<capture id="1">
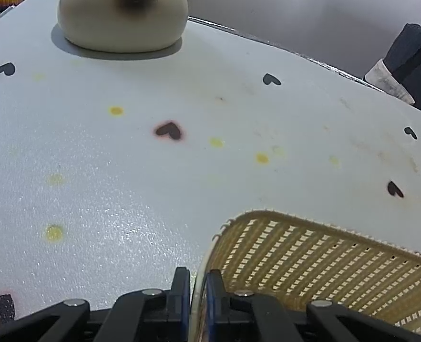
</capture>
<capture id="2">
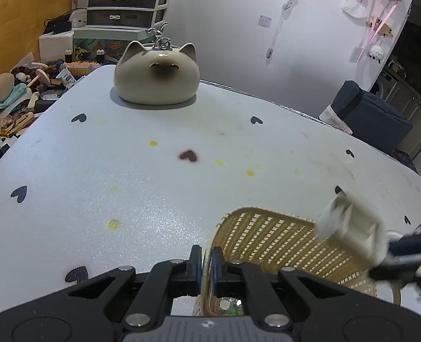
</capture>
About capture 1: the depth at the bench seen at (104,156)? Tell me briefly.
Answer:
Estimated at 33.2 centimetres.
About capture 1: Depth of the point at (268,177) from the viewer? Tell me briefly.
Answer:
About 37.4 centimetres from the camera.
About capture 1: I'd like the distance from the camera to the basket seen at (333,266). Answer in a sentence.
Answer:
I'd say 21.7 centimetres.
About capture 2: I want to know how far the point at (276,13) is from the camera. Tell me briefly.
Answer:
About 93.1 centimetres.
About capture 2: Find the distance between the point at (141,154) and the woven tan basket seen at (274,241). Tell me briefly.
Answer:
Looks like 24.4 centimetres.
